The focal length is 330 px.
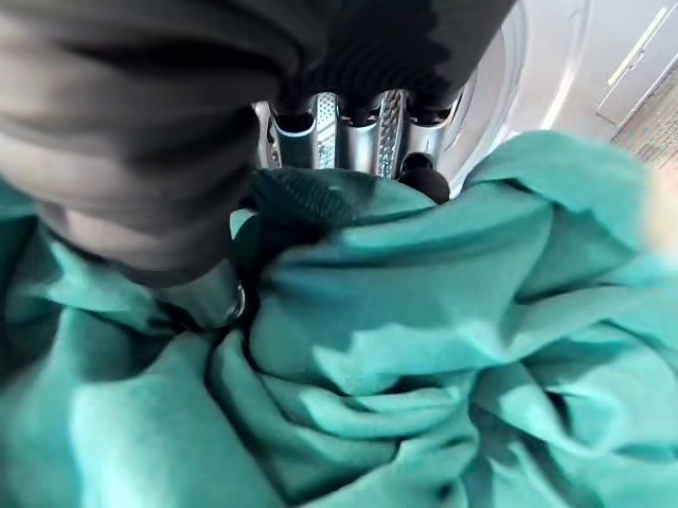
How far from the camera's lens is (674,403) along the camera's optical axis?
8.0cm

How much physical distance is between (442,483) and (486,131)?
1.365 feet

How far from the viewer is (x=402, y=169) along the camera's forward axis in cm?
13.1

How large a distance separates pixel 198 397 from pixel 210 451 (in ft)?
0.042

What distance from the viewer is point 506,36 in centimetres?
31.7

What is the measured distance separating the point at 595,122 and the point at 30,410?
0.467m

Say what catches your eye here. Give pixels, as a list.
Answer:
- bunched teal cloth (424, 349)
- washer (535, 75)

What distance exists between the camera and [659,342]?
84 millimetres

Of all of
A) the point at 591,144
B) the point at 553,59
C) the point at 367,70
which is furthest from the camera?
the point at 553,59

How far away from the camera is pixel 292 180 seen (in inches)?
3.73

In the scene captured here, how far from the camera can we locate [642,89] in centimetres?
30.1

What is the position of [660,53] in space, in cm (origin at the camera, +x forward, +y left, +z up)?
(28.3, -29.4, 19.1)

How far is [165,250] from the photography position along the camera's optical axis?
75 millimetres

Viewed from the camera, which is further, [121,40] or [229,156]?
[229,156]

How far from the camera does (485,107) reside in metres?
0.377

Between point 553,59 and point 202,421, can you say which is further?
point 553,59

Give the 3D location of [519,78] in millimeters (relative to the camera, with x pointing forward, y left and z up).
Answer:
(338, -197, 195)

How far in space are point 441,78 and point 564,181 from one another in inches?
1.69
